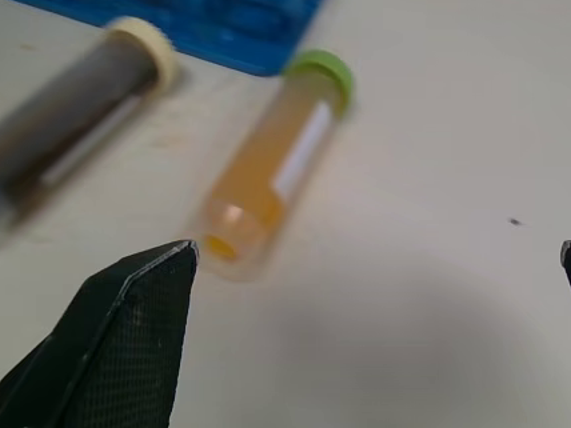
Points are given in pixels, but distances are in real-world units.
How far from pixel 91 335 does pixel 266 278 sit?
136mm

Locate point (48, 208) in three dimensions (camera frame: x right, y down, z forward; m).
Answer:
(-0.091, -0.002, 0.213)

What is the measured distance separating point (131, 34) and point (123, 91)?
0.027 metres

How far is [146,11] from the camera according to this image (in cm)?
27.8

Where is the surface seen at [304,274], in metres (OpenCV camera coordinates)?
(0.008, 0.023, 0.204)

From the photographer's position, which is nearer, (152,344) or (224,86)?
(152,344)

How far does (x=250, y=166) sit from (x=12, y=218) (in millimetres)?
91

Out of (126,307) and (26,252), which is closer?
(126,307)

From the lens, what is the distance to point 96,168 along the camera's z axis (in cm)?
23.0

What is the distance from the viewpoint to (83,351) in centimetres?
6.4

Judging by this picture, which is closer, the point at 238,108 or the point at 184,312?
the point at 184,312

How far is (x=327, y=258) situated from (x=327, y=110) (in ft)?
0.242

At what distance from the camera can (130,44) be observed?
0.241m

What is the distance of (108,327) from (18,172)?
0.494ft

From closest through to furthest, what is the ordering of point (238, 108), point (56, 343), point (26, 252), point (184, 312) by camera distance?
point (56, 343)
point (184, 312)
point (26, 252)
point (238, 108)

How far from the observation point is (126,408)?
70 millimetres

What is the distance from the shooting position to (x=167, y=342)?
0.086 meters

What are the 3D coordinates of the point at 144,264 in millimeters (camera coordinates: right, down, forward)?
(-21, 8, 82)

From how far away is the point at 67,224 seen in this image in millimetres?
209

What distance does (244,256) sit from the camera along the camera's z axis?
0.206 meters

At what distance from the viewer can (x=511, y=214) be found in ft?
0.774

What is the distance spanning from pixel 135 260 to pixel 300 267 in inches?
4.96

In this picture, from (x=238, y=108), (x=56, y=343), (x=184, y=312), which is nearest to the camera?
(x=56, y=343)
